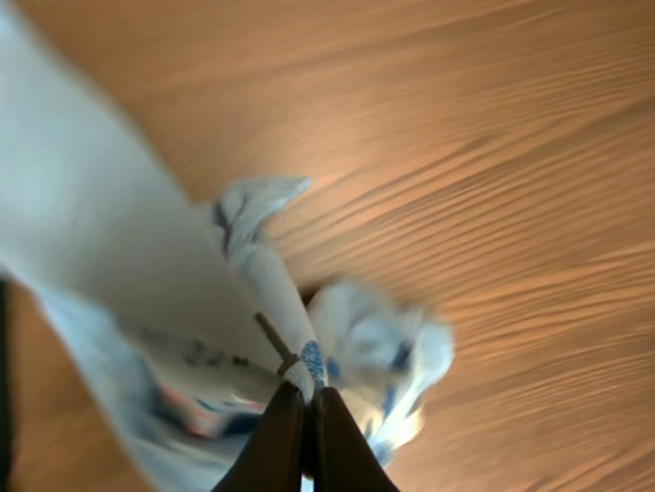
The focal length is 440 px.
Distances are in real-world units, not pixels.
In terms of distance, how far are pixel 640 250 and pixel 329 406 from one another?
1.318 feet

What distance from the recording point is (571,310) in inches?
14.64

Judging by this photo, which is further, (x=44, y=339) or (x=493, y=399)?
(x=493, y=399)

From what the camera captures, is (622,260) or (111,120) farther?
(622,260)

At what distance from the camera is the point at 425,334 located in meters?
0.350

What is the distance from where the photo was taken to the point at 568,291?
0.371 meters

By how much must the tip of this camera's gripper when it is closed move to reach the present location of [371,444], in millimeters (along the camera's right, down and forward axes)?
(38, 119, 246)

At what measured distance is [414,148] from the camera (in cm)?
34.9

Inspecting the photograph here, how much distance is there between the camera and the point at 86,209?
0.306 m

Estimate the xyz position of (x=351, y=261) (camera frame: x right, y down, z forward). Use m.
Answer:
(0.018, 0.012, 0.342)

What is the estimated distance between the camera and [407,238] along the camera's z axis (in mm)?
349

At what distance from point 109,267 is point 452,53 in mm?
304

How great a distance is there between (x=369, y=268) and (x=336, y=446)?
0.919 ft

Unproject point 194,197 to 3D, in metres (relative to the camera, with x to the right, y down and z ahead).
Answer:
(-0.098, -0.036, 0.322)

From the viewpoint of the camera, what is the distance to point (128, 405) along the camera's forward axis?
0.987ft

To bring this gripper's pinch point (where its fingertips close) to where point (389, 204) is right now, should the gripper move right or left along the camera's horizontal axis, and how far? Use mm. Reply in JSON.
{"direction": "right", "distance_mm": 52}

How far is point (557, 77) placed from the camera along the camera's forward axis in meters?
0.367

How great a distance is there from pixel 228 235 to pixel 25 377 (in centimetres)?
17.6

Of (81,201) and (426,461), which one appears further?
(426,461)

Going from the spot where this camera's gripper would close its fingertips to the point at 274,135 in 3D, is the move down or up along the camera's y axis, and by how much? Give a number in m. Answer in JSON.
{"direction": "up", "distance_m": 0.116}

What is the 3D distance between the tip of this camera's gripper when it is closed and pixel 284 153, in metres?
0.261

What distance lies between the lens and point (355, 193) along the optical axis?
342 mm

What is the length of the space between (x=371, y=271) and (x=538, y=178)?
157 mm

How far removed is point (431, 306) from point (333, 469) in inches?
11.97

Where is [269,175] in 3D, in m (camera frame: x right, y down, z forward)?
(-0.044, -0.053, 0.331)
